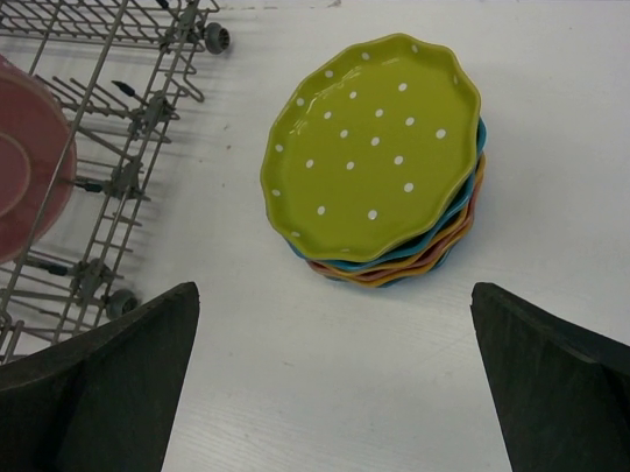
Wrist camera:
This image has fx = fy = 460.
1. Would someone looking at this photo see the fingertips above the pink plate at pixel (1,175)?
no
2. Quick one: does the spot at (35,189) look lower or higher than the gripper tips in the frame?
higher
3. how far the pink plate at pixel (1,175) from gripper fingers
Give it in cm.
33.6 centimetres
